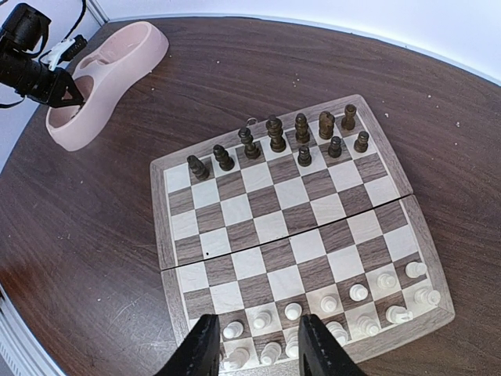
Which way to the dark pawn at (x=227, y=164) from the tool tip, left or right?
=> Left
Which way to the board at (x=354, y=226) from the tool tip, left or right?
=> Right
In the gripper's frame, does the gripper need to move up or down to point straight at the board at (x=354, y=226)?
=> Down
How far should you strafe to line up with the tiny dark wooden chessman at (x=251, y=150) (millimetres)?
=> Left 5 mm
